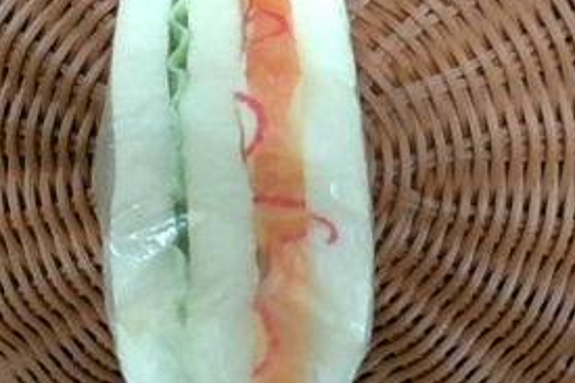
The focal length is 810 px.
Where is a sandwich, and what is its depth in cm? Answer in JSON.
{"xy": [235, 256], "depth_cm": 13.7}
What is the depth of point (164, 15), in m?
0.154
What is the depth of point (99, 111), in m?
0.221
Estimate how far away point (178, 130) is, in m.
0.143
